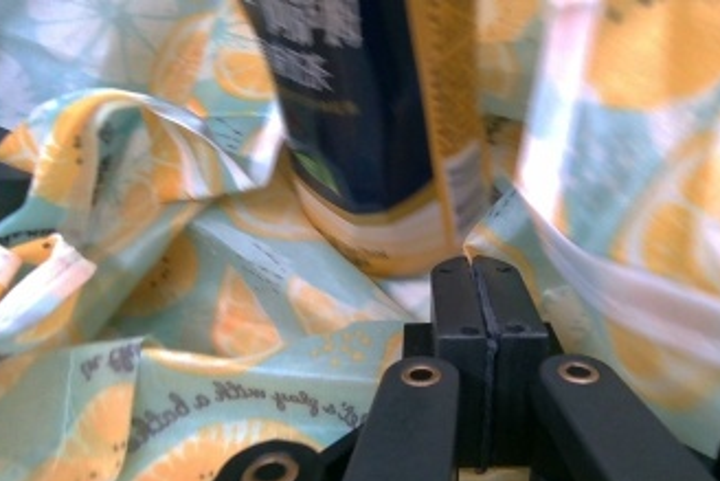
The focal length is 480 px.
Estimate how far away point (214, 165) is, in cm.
12.8
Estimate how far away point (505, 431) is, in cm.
7.7
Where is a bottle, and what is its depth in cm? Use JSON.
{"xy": [369, 58], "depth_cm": 9.1}
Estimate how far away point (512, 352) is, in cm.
7.5
